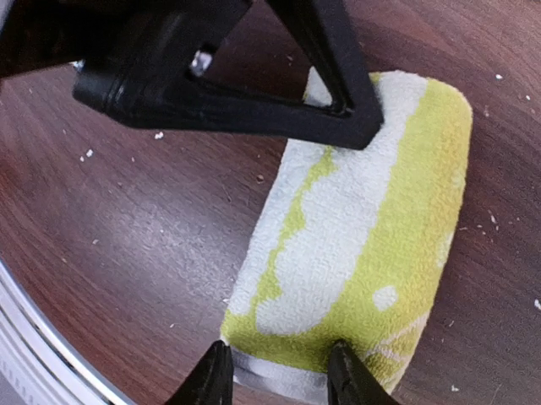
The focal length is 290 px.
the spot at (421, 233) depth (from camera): 8.0 cm.
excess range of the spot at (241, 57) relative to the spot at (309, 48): 5.3 cm.
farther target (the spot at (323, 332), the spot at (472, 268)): The spot at (472, 268).
